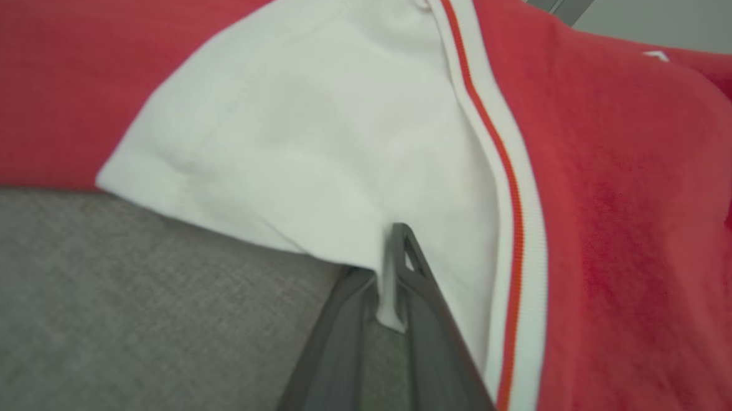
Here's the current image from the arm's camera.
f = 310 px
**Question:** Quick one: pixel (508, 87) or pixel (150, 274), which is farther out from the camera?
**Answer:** pixel (508, 87)

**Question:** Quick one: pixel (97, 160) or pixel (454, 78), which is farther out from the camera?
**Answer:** pixel (454, 78)

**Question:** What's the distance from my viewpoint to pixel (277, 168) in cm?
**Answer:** around 9.2 centimeters

